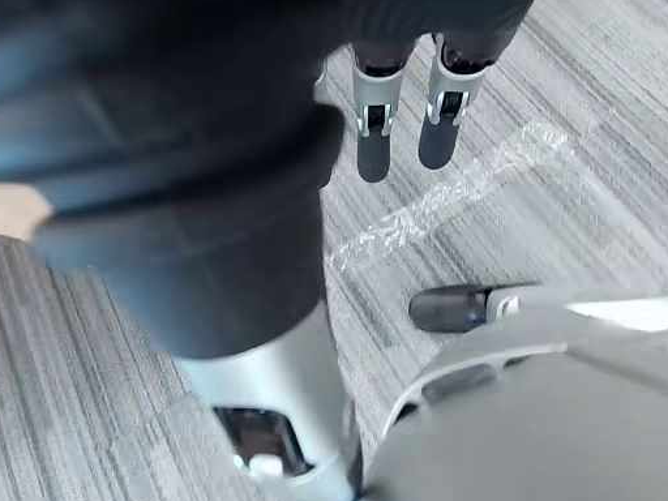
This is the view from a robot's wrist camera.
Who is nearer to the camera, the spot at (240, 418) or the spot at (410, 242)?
the spot at (240, 418)
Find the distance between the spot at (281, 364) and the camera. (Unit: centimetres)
6.0 cm
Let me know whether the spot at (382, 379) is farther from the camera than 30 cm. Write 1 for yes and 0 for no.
1
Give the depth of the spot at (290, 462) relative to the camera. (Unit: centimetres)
7.0 cm
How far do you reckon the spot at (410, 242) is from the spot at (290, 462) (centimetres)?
53.4 cm
